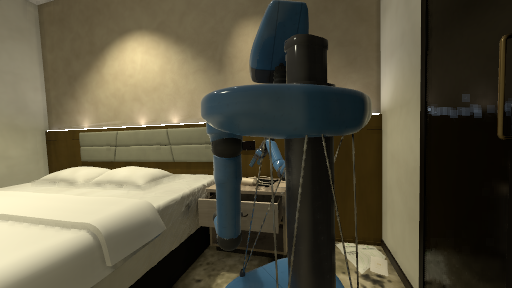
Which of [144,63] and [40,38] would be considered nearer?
[144,63]

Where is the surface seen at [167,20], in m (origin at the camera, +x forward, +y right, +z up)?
(2.077, -0.891, 1.243)

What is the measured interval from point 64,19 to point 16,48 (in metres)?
0.612

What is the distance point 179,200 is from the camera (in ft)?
4.448

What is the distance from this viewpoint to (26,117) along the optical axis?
243.0cm

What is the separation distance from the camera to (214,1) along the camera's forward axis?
193.1cm

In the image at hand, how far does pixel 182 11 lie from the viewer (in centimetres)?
202.6

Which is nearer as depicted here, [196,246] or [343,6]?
[196,246]

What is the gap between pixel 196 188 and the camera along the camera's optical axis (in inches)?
62.17

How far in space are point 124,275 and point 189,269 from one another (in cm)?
58.1

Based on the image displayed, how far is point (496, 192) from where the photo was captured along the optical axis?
610 millimetres

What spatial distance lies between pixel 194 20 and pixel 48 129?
2.370 m

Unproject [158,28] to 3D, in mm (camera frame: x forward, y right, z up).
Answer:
(2110, -997, 1181)

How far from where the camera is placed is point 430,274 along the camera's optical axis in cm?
97.1

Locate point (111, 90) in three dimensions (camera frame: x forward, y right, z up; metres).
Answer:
(2.323, -1.626, 0.602)

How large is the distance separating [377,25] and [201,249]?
220.7 centimetres

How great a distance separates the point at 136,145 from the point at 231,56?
1366mm

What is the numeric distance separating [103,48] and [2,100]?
47.52 inches

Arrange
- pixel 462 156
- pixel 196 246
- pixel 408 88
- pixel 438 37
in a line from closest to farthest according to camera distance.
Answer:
pixel 462 156
pixel 438 37
pixel 408 88
pixel 196 246

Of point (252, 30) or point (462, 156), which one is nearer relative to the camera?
point (462, 156)

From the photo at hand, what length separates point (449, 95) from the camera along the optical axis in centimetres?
81.1

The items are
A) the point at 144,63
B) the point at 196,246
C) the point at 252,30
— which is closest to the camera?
the point at 196,246

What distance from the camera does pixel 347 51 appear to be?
165.8 centimetres
